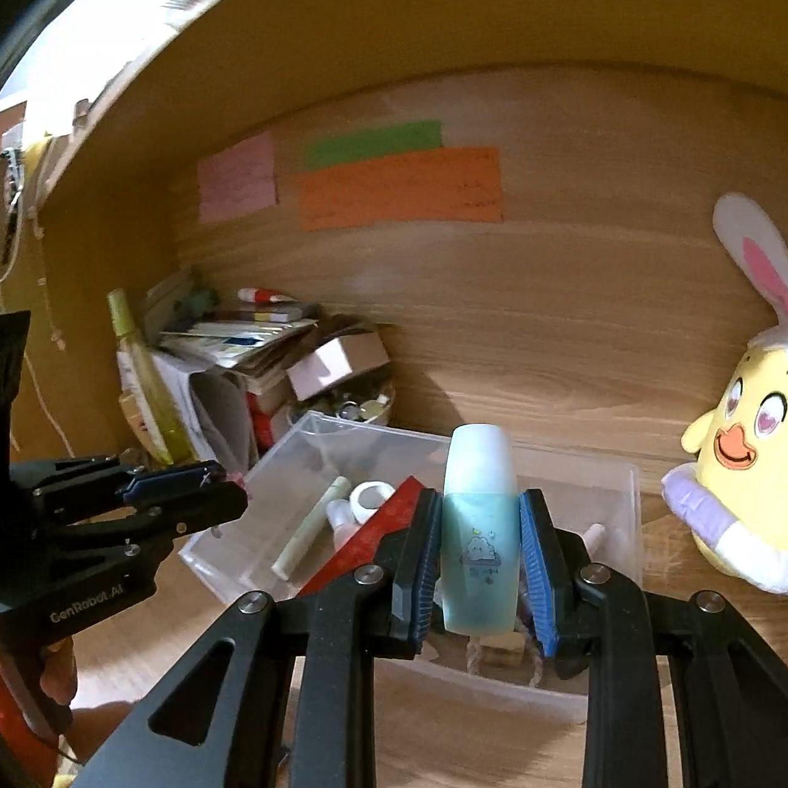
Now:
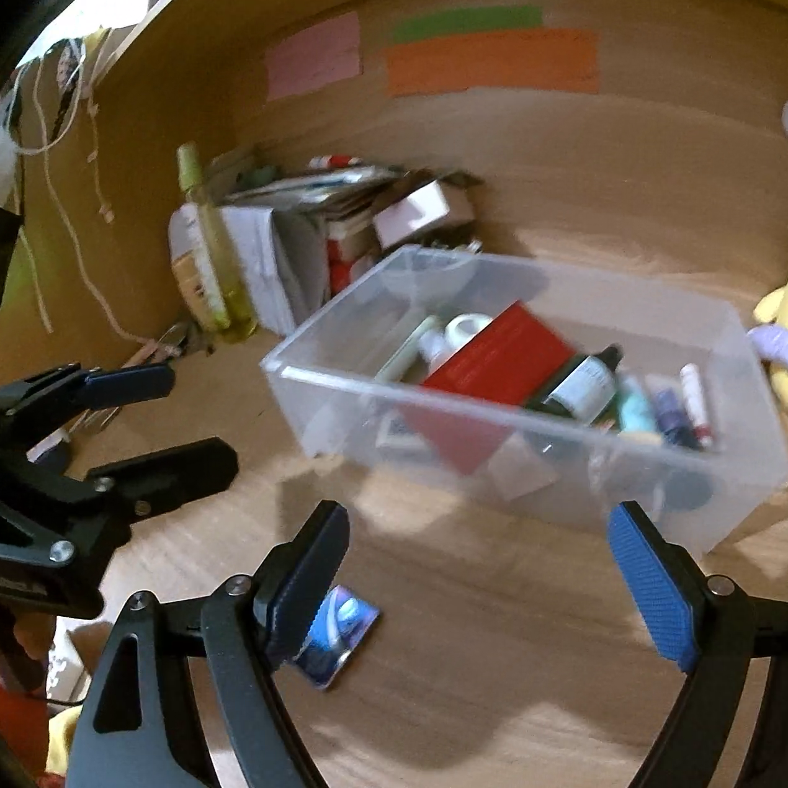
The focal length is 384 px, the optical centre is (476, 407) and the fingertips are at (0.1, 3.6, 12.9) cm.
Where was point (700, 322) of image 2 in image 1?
[596, 492]
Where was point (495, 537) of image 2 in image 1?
[382, 701]
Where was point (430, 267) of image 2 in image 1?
[336, 430]
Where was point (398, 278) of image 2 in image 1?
[310, 437]
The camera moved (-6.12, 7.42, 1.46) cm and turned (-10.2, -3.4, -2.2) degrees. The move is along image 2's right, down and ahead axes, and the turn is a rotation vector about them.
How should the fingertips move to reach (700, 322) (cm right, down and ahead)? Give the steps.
Same point in image 1: (596, 492)
Lens distortion: too large to triangulate
Depth ≈ 24.1 cm
Right of the camera ≈ 16.4 cm
Down from the camera ≈ -6.1 cm
Offset = (right, down, depth) - fingertips = (16.4, -6.1, 24.1) - (0.1, 3.6, 12.9) = (16.3, -9.7, 11.2) cm
Between the fingers? no
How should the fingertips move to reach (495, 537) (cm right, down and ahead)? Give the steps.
Same point in image 1: (382, 701)
Lens distortion: too large to triangulate
Depth ≈ 19.2 cm
Right of the camera ≈ 1.0 cm
Down from the camera ≈ 6.8 cm
Offset = (right, down, depth) - fingertips = (1.0, 6.8, 19.2) - (0.1, 3.6, 12.9) = (0.9, 3.2, 6.3) cm
Between the fingers? no
